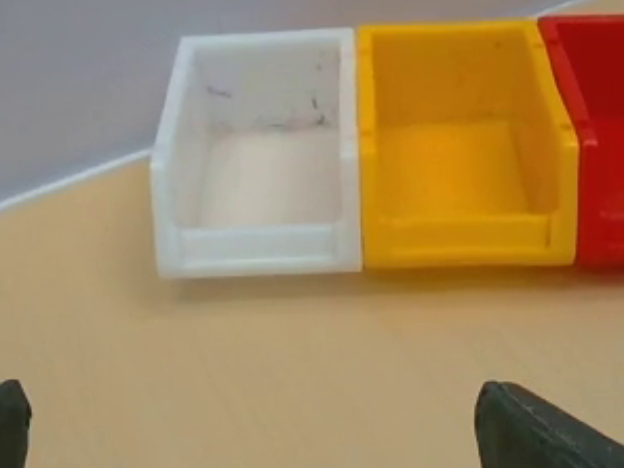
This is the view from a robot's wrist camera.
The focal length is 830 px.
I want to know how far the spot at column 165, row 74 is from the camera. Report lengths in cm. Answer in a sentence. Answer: Relative to the camera, the spot at column 165, row 74 sits at a depth of 59.4 cm.
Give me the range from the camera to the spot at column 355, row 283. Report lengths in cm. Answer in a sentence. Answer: The camera depth at the spot at column 355, row 283 is 50.6 cm.
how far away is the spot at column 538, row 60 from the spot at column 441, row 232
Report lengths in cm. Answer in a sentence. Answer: The spot at column 441, row 232 and the spot at column 538, row 60 are 14.2 cm apart.
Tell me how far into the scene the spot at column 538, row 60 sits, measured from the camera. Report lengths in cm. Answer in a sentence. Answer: Along the camera's viewing axis, the spot at column 538, row 60 is 53.2 cm out.
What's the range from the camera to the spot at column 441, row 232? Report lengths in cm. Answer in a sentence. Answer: Along the camera's viewing axis, the spot at column 441, row 232 is 46.9 cm out.
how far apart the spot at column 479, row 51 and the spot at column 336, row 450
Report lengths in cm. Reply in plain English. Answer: Straight-line distance, the spot at column 479, row 51 to the spot at column 336, row 450: 29.8 cm.
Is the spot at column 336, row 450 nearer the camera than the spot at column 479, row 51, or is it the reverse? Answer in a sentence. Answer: Between the spot at column 479, row 51 and the spot at column 336, row 450, the nearer to the camera turns out to be the spot at column 336, row 450.
